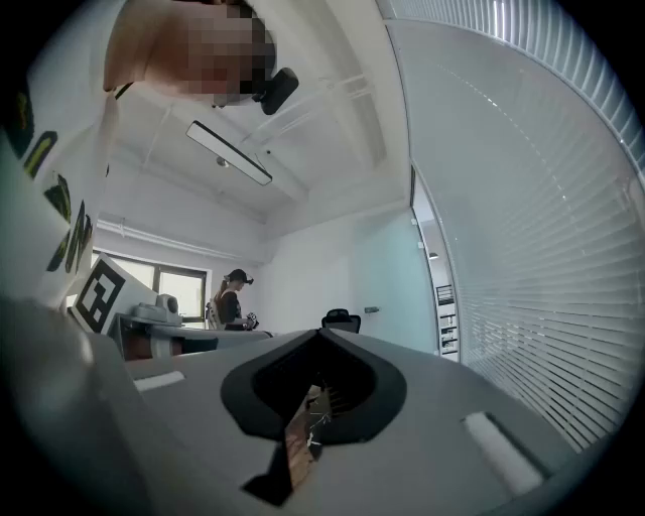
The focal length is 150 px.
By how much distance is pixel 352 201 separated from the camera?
8.317 ft

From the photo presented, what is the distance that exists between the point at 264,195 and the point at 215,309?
2550mm

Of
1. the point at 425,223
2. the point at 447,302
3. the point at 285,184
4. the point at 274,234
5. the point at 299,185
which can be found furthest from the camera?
the point at 274,234

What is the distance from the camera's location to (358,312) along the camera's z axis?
6.804ft

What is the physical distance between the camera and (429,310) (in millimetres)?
1657

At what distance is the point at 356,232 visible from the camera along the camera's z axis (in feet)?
7.737

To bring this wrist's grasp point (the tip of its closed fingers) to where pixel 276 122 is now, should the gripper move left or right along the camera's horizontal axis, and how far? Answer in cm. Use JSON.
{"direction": "left", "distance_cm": 59.4}

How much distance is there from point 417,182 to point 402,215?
63.7 centimetres

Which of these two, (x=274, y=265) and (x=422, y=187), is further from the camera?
(x=274, y=265)

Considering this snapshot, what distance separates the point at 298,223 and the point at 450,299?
2.940 m

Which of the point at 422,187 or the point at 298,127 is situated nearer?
the point at 422,187

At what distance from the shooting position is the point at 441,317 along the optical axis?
5.816ft

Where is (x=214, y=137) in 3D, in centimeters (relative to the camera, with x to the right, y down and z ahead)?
(-107.7, -116.8, 109.2)

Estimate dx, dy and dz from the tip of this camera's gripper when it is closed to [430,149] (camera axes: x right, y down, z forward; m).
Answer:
(0.699, -0.724, 0.624)

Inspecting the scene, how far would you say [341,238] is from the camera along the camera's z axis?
96.87 inches

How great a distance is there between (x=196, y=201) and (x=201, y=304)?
75.45 inches

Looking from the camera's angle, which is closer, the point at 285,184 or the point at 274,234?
the point at 285,184

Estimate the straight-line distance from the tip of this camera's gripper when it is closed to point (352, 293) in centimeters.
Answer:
218.5

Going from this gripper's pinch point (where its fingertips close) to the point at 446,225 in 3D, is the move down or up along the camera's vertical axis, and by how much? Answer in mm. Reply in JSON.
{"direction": "up", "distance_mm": 255}

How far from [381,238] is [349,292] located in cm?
93.9

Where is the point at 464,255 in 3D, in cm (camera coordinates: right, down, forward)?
(81.6, 0.5, 68.7)

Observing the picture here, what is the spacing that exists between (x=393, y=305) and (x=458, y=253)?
131.6 centimetres

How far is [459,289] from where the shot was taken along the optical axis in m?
0.803

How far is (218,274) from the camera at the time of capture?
2.590 metres

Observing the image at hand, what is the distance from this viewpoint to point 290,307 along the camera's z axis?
8.665 feet

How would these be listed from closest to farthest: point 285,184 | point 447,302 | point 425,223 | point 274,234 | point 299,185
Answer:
point 447,302, point 425,223, point 285,184, point 299,185, point 274,234

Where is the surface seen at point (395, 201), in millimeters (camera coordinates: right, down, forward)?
(1143, -839, 2167)
